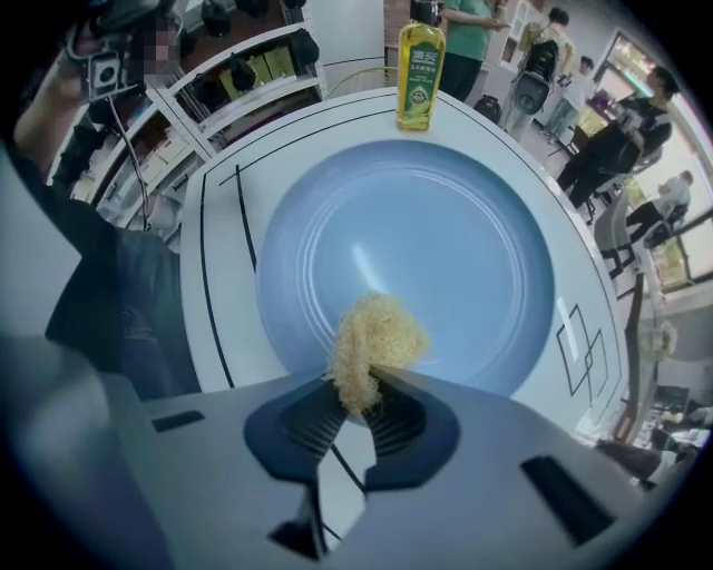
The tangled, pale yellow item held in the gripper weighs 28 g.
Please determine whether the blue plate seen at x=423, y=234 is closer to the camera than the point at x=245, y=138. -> Yep
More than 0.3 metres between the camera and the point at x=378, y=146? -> Nope
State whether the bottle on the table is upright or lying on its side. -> Upright.
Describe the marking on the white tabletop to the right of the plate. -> Overlapping black-outlined diamond shapes.
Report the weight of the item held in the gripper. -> The item held in the gripper weighs 28 g.
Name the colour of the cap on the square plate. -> The plate is round and has no cap.
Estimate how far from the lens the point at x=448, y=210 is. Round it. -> The camera is separated from the point at x=448, y=210 by 0.15 metres.
